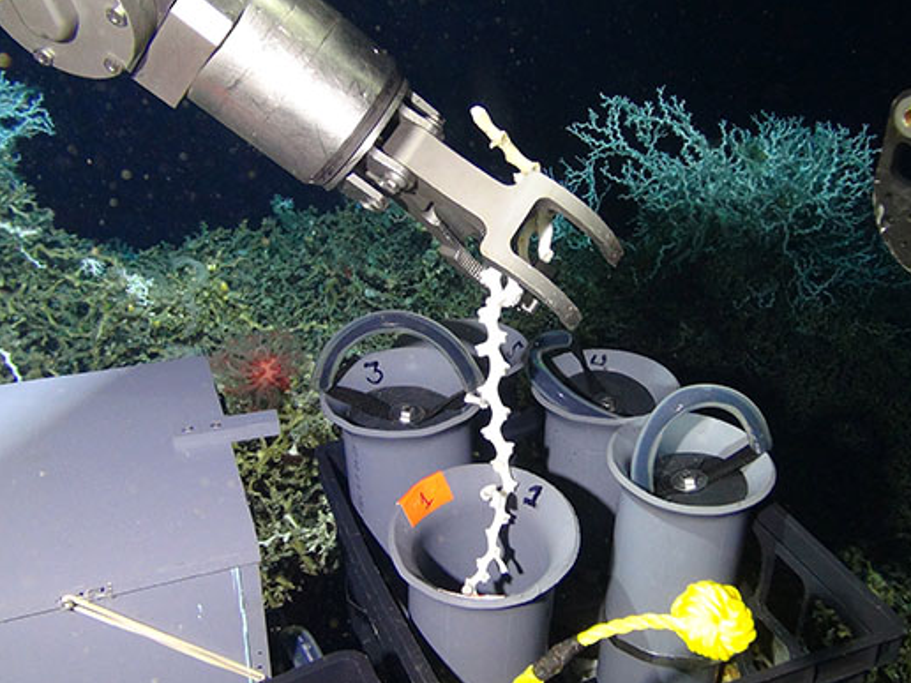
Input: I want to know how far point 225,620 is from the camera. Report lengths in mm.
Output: ~923 mm
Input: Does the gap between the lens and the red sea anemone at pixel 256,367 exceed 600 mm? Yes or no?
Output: Yes
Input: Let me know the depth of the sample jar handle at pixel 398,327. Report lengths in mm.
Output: ~1092 mm
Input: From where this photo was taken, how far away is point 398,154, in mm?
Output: ~686 mm
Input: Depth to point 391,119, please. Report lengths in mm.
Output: ~684 mm
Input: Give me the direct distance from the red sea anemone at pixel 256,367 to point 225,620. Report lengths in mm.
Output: ~542 mm
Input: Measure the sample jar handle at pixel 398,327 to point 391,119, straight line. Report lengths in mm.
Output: ~435 mm
